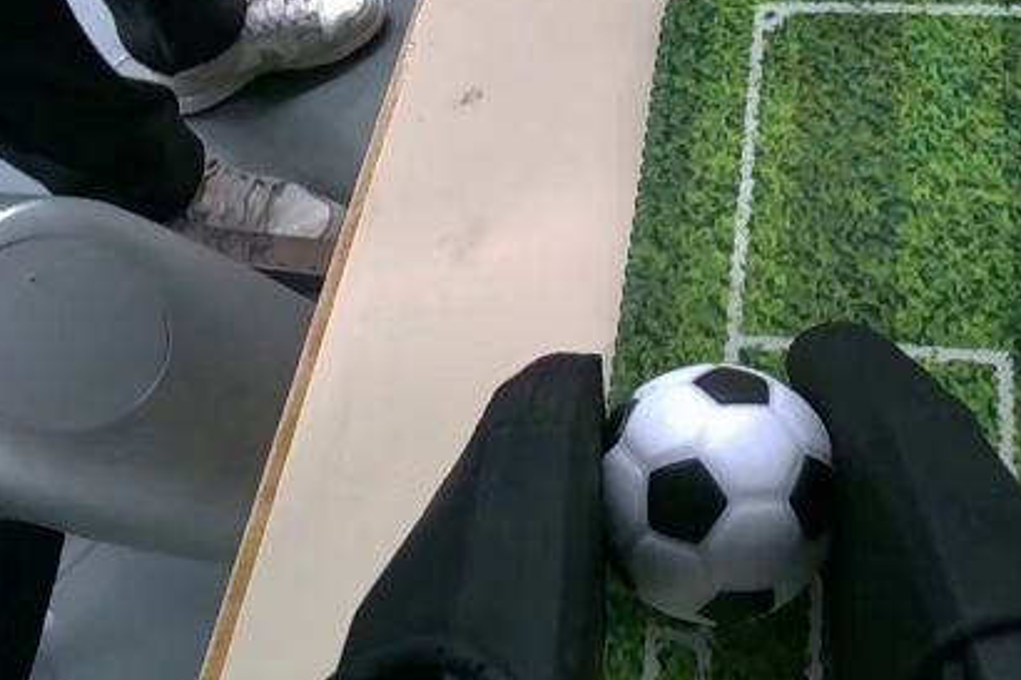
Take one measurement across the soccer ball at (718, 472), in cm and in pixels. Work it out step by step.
Real size ~ 2.1 cm
Opposite edges: (718, 367), (718, 621)
Size in pixels = 621 - 367 = 254 px
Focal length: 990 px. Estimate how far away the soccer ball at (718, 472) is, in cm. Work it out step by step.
Distance from the camera = focal length * real size / size in pixels = 990 * 2.1 / 254 = 8.2 cm
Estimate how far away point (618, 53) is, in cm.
13.4
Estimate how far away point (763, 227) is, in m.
0.117
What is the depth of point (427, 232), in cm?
12.4
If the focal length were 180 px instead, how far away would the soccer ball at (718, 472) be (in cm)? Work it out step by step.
Distance from the camera = focal length * real size / size in pixels = 180 * 2.1 / 254 = 1.5 cm
